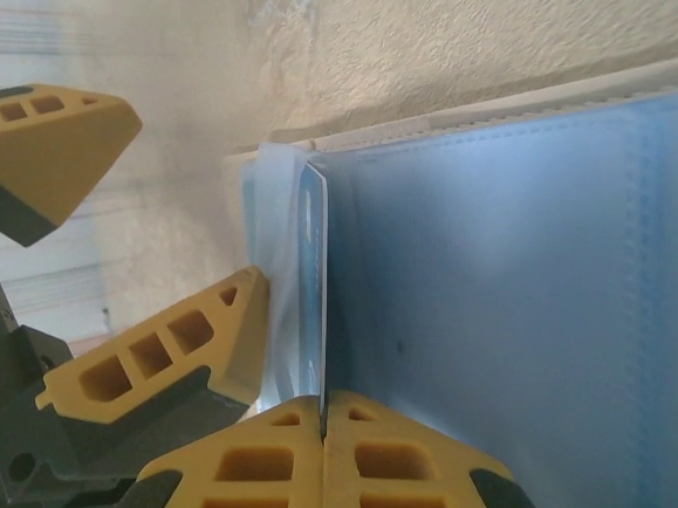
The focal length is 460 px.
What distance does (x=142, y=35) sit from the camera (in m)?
0.237

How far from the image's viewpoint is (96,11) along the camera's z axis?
12.40 inches

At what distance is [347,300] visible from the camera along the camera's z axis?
0.384 ft

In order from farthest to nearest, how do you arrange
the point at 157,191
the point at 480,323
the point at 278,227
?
1. the point at 157,191
2. the point at 278,227
3. the point at 480,323

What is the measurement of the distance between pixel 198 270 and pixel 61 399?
0.134 metres

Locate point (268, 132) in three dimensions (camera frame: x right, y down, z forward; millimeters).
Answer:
(-22, -38, 145)

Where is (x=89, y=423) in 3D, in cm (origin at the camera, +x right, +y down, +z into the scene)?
(-5.7, 3.9, 10.3)

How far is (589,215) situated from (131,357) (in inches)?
4.10

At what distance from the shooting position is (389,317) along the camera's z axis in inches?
4.12

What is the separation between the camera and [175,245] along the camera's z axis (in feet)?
0.865

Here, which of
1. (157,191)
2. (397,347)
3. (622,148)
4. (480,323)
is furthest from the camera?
(157,191)

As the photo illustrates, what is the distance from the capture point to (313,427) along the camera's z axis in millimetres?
76

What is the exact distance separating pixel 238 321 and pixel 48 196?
117mm

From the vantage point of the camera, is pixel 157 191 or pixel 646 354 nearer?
pixel 646 354

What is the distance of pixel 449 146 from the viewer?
0.083 m

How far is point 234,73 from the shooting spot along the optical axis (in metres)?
0.156

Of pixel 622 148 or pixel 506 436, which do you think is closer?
pixel 622 148

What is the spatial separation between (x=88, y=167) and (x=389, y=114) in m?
0.146

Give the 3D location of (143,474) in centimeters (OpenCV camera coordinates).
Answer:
(-2.7, 3.0, 6.2)

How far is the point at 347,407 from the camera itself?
0.084 meters

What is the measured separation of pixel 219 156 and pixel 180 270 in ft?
0.349

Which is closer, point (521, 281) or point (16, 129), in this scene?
point (521, 281)

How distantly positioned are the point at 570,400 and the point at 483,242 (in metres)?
0.028
